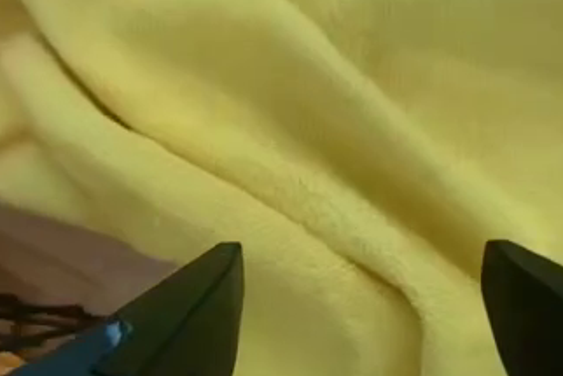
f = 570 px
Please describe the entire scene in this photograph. A soft yellow cloth with several folds fills most of the view. Two dark gripper fingers extend into the frame from the lower part of the image, one left of centre and one at the right edge. In the lower left corner, a dull pinkish-brown area, some dark thin shapes and a small patch of orange are visible.
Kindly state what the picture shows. The picture shows a close view of a rumpled yellow cloth with the two dark fingers of a gripper in front of it.
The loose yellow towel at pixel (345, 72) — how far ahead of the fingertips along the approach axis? Close to 8.0 cm.
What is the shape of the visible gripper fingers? The gripper fingers are angular and wedge-like, narrowing towards their blunt tips.
